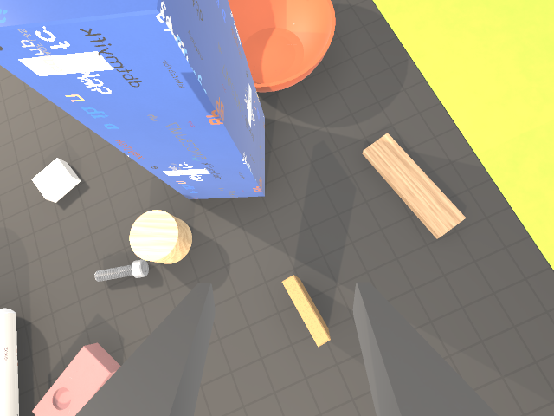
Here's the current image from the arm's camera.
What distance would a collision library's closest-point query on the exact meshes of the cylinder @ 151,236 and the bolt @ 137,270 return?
Roughly 0.5 cm

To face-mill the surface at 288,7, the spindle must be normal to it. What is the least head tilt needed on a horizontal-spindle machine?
Roughly 38 degrees

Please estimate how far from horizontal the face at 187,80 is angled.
Roughly 90 degrees

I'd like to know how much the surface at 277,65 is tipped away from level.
Roughly 0 degrees

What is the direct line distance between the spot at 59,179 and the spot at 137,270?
Roughly 12.5 cm

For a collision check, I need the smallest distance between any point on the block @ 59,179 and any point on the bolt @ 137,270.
Roughly 9.0 cm

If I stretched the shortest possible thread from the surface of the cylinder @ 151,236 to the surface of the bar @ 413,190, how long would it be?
Roughly 17.2 cm

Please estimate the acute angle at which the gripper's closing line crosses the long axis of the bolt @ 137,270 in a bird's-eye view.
Roughly 9 degrees

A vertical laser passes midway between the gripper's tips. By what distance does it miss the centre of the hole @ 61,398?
Roughly 20.9 cm

